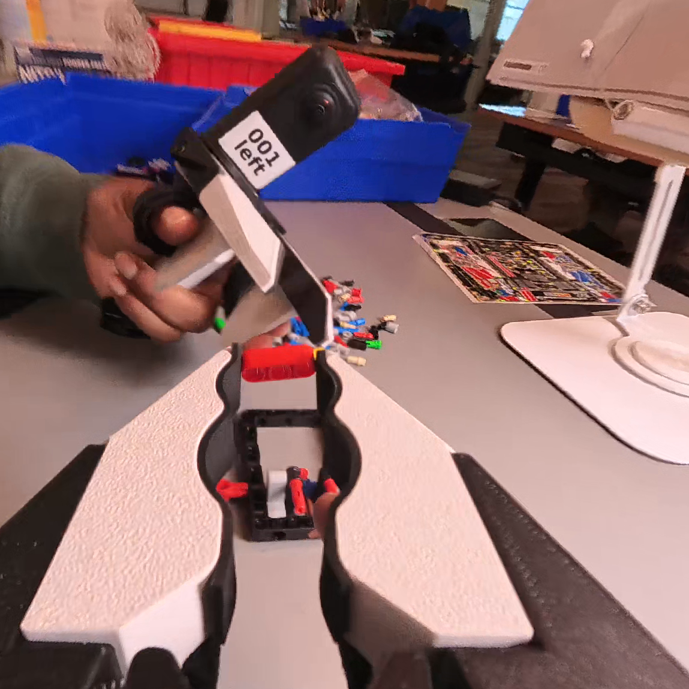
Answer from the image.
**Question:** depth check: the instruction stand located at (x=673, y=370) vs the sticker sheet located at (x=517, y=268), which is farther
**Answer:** sticker sheet

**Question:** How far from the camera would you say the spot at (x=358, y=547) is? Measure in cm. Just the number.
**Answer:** 7.2

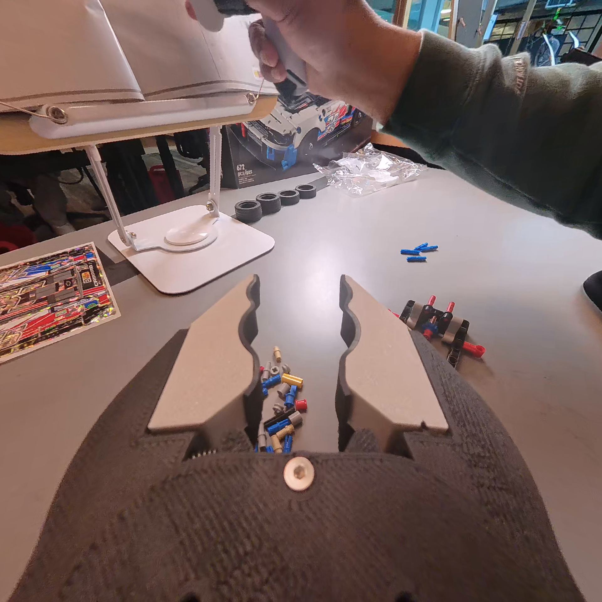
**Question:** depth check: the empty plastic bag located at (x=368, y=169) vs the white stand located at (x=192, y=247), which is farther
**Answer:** empty plastic bag

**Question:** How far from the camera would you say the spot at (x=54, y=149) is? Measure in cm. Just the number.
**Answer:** 20.7

